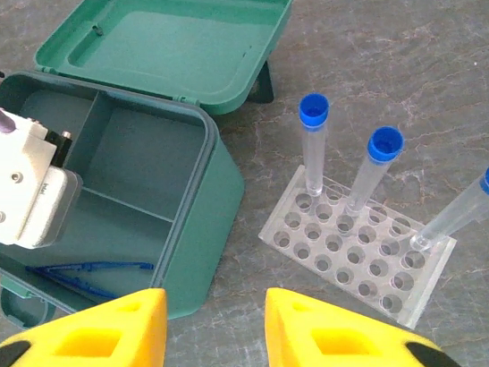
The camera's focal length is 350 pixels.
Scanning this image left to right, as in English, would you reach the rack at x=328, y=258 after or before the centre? after
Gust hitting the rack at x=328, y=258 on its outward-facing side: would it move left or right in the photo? left
